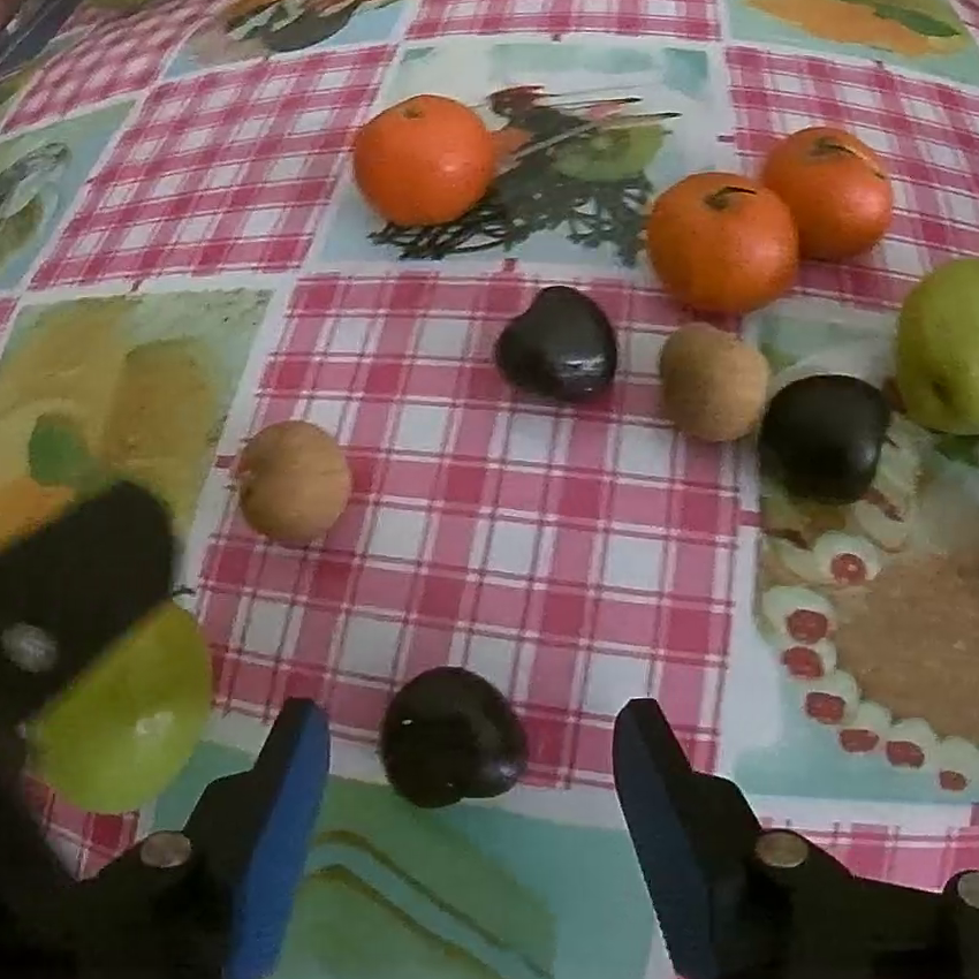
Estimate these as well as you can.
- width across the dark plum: 27 mm.
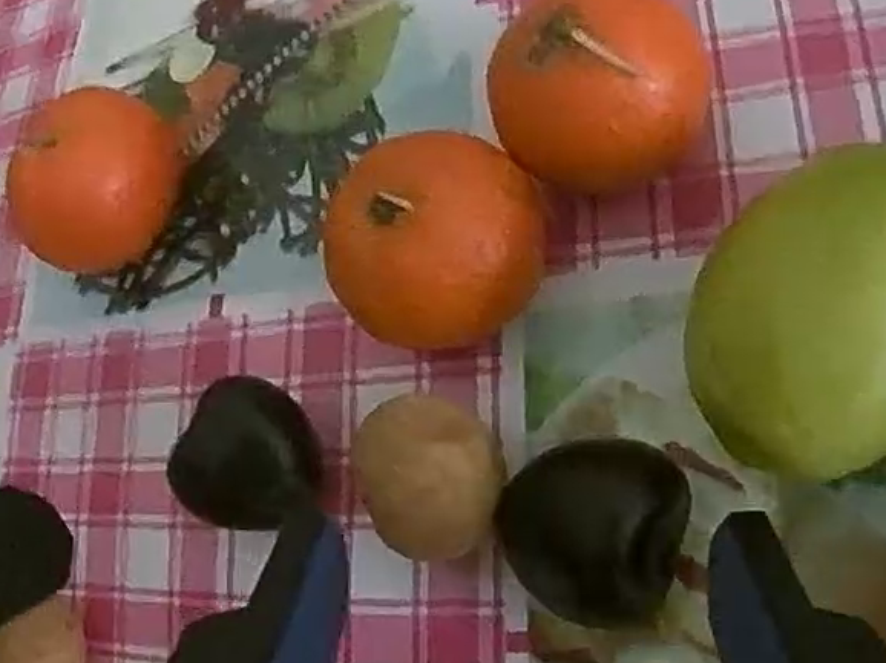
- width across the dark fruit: 28 mm.
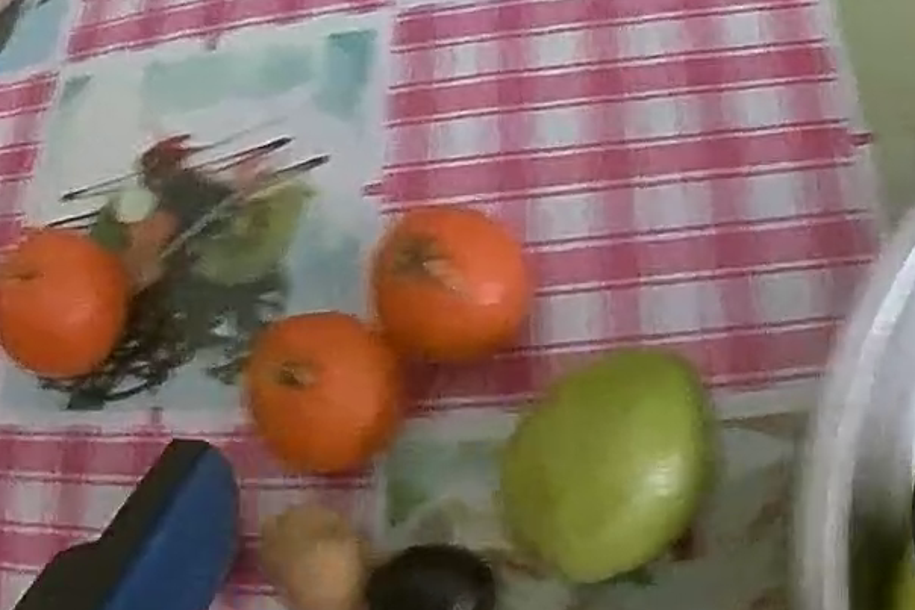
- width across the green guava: 42 mm.
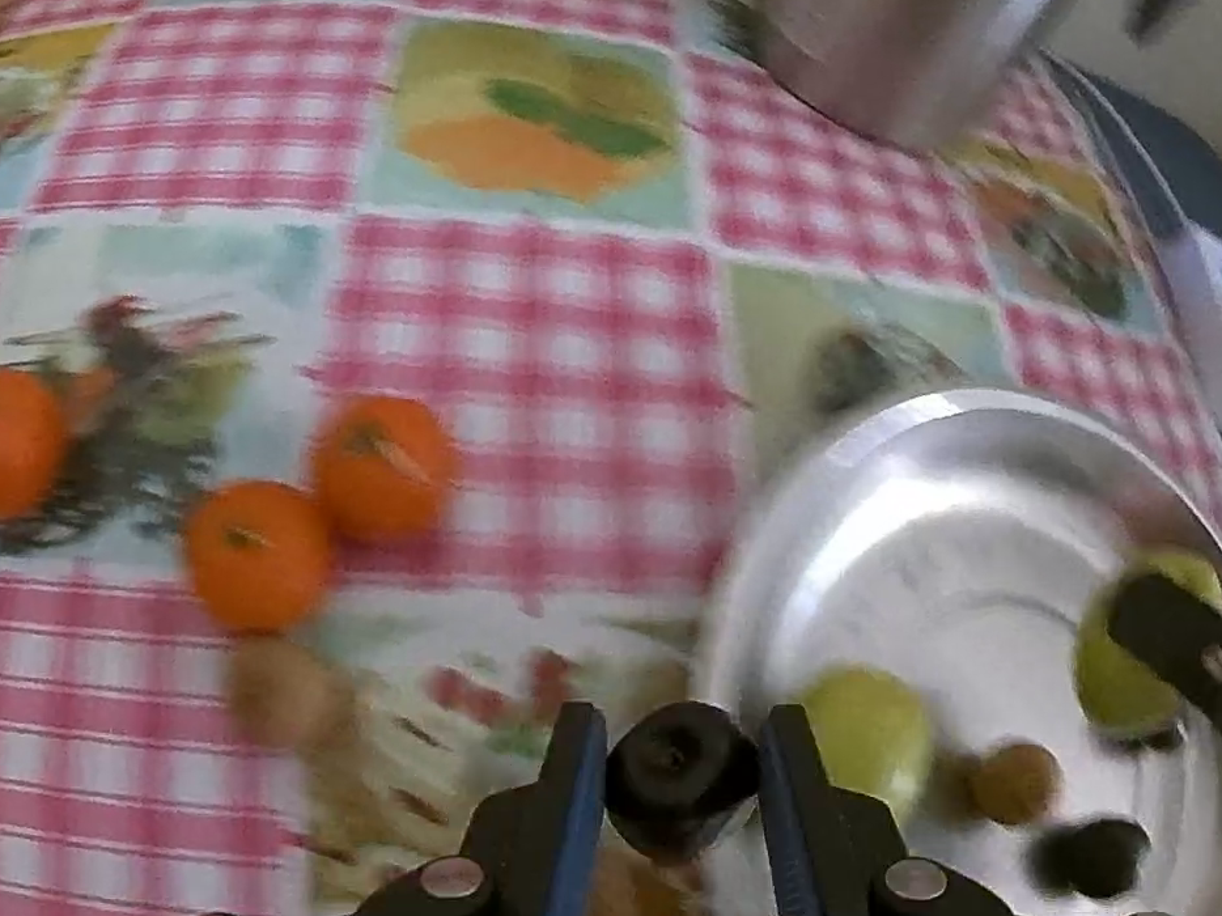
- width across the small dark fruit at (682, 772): 25 mm.
